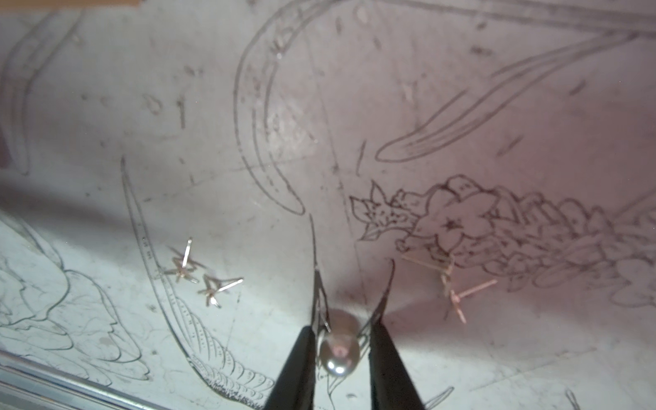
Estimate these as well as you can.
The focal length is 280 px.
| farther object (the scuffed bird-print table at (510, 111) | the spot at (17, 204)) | The spot at (17, 204). |
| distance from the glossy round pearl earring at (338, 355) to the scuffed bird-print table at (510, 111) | 8.6 cm. |
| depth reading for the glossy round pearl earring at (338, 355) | 9.9 cm. |
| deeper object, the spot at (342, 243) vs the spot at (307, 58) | The spot at (342, 243). |
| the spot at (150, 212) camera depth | 8.8 cm. |
